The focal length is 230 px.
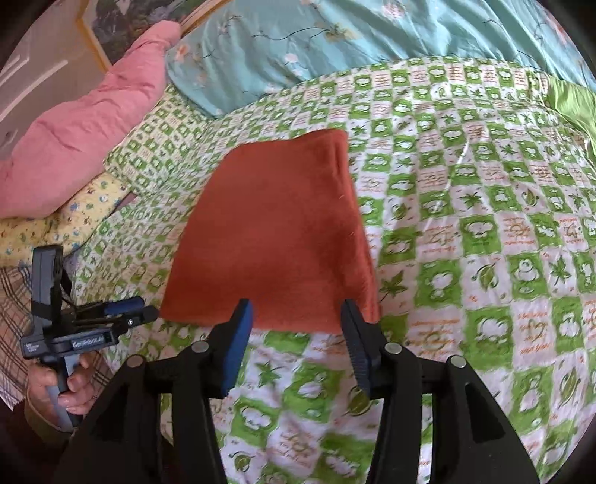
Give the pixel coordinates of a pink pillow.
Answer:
(81, 130)

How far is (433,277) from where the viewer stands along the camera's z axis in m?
0.152

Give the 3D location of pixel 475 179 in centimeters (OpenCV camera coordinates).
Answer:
(20.0, -7.3, 18.8)

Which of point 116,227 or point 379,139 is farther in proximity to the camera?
point 116,227

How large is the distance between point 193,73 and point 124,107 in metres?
0.237

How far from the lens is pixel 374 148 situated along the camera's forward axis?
0.999 ft

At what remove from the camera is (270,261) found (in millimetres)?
200

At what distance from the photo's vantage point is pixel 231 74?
18.92 inches

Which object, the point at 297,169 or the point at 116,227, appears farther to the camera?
the point at 116,227

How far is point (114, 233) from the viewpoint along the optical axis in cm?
49.9

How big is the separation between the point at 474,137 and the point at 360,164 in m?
0.181

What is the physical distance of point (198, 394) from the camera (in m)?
0.054

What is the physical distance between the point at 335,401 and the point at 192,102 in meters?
0.825

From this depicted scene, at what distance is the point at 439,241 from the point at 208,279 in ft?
0.722

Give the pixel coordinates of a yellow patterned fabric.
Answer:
(55, 223)

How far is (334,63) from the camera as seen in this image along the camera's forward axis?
0.389 m

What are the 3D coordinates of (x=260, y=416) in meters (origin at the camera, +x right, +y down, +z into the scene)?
(-0.027, 0.132, 0.139)

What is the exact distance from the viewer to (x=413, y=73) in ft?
1.012

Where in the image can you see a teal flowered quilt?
(336, 41)

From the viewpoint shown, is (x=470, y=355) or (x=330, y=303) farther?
(x=330, y=303)
